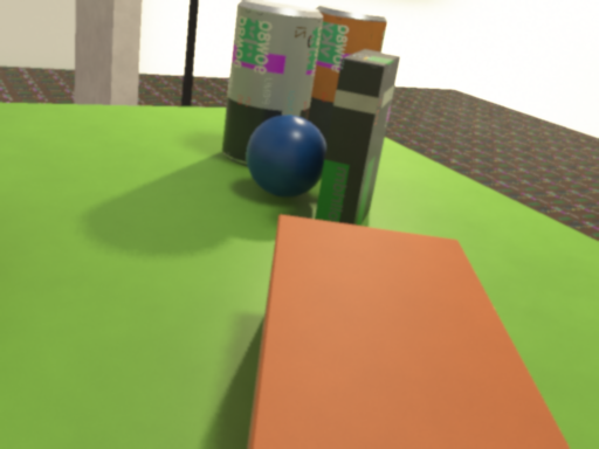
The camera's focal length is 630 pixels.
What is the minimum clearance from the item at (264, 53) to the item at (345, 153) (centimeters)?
about 6.8 cm

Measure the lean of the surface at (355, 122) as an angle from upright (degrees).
about 0°

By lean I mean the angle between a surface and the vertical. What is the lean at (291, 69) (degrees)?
about 0°

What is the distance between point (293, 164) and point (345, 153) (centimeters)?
about 5.4 cm

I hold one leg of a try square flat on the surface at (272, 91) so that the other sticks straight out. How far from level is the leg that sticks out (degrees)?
about 0°

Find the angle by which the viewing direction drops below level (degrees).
about 22°

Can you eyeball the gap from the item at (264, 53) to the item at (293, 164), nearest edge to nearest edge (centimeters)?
about 2.1 cm

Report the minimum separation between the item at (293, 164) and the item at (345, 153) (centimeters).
about 1.0 cm

